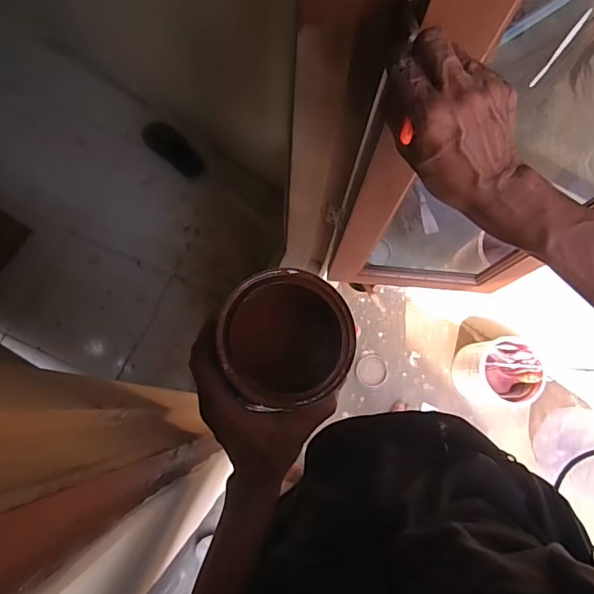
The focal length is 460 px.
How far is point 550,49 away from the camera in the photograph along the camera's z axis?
1.291m

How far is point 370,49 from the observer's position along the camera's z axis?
0.447m

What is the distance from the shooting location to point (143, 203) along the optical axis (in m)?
1.564

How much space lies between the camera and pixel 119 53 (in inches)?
57.84

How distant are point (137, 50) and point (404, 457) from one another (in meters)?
1.476

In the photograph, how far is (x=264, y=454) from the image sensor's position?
38.9 centimetres

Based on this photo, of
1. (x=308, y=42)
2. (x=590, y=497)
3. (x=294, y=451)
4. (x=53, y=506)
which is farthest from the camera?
(x=590, y=497)

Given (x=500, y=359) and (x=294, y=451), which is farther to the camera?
(x=500, y=359)

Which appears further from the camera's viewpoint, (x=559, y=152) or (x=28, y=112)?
(x=28, y=112)

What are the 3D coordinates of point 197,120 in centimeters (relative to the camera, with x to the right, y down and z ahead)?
(-32.6, -57.9, 150.8)

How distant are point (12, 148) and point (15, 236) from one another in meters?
0.411

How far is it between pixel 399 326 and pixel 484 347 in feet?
0.789

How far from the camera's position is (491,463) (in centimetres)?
47.4

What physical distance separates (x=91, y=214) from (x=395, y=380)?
112.6cm

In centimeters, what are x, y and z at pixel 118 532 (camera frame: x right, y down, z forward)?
(-8.7, 11.4, 22.3)

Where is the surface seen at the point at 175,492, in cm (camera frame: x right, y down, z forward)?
(-9.3, 15.0, 35.3)

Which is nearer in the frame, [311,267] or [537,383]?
[311,267]

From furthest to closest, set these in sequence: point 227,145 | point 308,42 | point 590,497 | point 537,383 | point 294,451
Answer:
point 227,145 → point 537,383 → point 590,497 → point 308,42 → point 294,451

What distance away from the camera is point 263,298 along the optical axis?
0.415m

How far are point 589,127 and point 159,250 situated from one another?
1273 millimetres

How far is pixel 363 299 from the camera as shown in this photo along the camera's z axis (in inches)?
54.66

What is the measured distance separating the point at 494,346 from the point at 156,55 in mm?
1329

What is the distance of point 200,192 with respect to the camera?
1.581 metres
